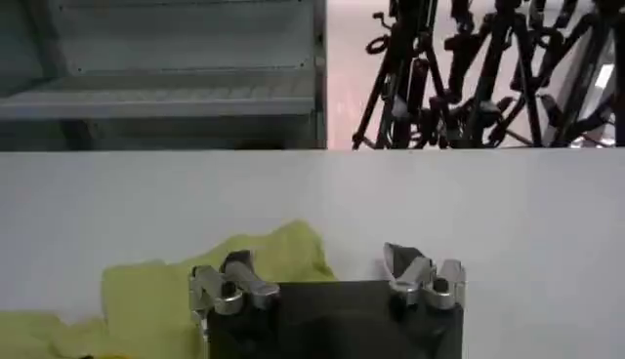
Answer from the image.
pixel <373, 170> depth estimate (centimetres) = 34.7
pixel <235, 247> distance from lens (centimetres) = 24.4
pixel <115, 60> range from camera (centimetres) = 113.0
